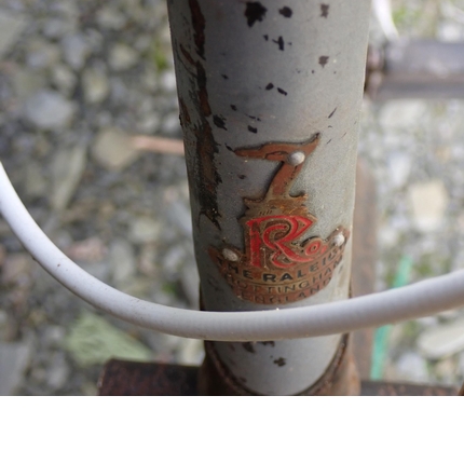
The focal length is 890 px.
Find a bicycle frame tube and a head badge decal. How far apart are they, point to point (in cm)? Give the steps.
Bicycle frame tube: pixel (271, 167), depth ≈ 18.1 cm
Head badge decal: pixel (281, 236), depth ≈ 19.4 cm
Gap in the image plane ≈ 1.5 cm
Depth gap = 19.4 - 18.1 = 1.3 cm
Straight-line distance = sqrt(gap in the image plane^2 + depth gap^2) = sqrt(1.5^2 + 1.3^2) = 2.0 cm
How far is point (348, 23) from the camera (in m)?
0.17
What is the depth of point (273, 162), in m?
0.18
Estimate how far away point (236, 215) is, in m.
0.19
